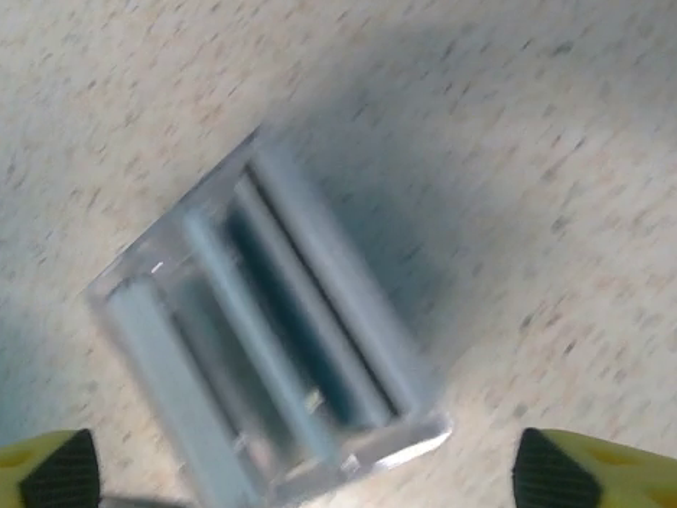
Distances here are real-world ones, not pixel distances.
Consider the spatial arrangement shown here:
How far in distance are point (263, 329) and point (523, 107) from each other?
122 millimetres

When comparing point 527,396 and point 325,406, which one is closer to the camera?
point 325,406

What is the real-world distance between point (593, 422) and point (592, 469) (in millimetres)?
140

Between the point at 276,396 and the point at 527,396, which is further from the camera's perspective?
the point at 527,396

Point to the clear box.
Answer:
(267, 344)

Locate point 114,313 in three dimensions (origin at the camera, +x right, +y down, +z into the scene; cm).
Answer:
(-7.7, 2.1, 19.0)

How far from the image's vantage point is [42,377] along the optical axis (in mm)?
270

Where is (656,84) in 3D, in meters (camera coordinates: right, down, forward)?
(0.105, -0.057, 0.194)

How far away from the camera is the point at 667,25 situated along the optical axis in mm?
193

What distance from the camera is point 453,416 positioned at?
0.214 metres

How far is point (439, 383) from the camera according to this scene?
0.216 m

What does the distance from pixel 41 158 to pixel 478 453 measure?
0.786 ft

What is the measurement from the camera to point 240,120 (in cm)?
23.8

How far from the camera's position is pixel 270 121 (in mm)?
234

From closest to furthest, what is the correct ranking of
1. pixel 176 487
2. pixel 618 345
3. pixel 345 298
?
pixel 345 298 → pixel 618 345 → pixel 176 487

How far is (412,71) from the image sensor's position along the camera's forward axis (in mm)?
217

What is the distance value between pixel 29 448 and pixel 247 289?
0.090 metres

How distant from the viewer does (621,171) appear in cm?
19.7
